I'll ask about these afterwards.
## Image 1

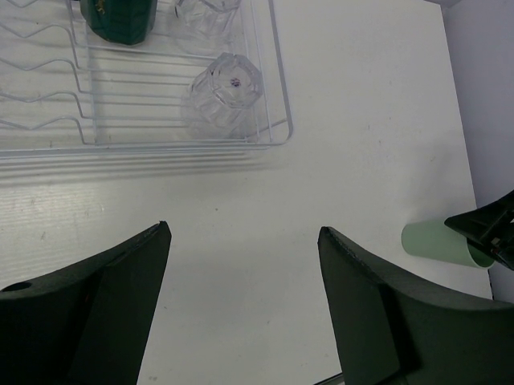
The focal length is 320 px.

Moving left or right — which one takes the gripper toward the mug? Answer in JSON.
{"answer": "left"}

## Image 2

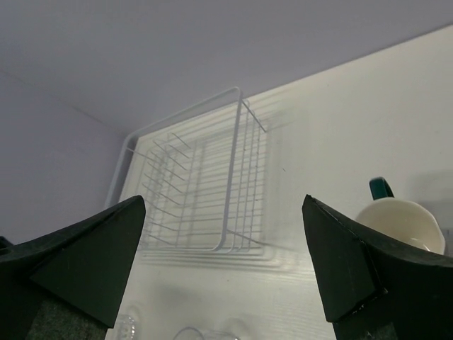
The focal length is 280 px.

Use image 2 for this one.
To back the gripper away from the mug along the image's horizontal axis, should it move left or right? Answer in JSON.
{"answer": "left"}

